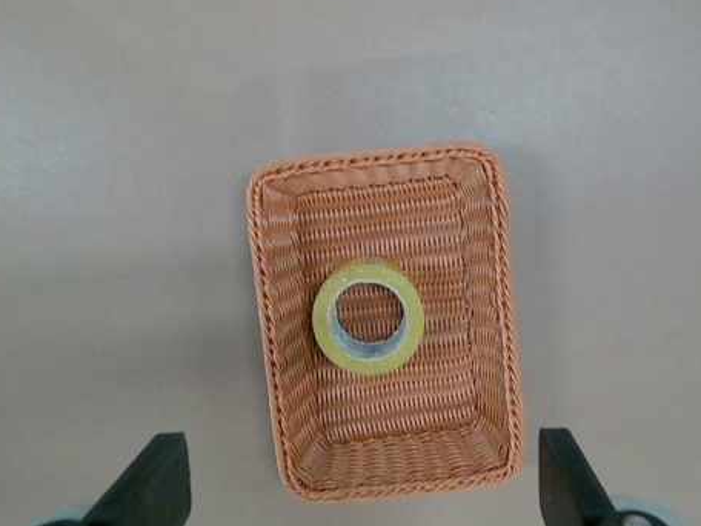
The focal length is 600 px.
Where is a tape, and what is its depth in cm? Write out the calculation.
Location: (366, 359)
Edge pixels: (342, 266), (392, 368)
Size in pixels = sqrt((392 - 342)^2 + (368 - 266)^2) = 114 px
Physical size ≈ 11.3 cm
Depth = focal length * physical size / size in pixels = 600 * 11.3 / 114 = 59.5 cm
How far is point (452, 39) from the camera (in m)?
0.604
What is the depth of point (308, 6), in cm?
60.1
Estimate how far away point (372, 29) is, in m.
0.604
